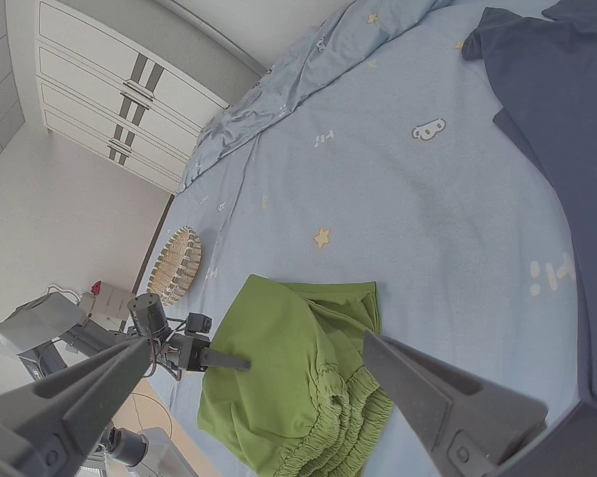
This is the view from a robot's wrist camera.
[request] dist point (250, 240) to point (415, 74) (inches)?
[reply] ~19 in
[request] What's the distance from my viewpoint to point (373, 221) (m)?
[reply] I'd say 0.33 m.
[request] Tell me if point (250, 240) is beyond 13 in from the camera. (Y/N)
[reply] Y.
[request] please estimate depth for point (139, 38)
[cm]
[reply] Estimated at 86 cm.
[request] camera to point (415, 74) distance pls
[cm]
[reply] 37 cm from the camera.
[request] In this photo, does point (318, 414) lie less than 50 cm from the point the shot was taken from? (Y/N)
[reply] Y.
